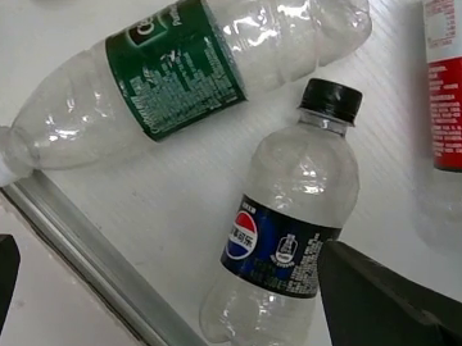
The black cap located at x=333, y=100 would fall on which page of a book spread, left or right, if the image is printed as-is?
1: right
2: left
Answer:
1: right
Which side of the black cap located at x=333, y=100, right or left from the camera's view, is nearer to the white cap located at x=0, y=158 for a hand to reach in?
1: left
2: right
Answer:
1: left
With columns numbered from the right edge, is the column shift that would bring the white cap located at x=0, y=158 to the centre positive or negative?
1: positive
2: negative
Answer:
2: negative
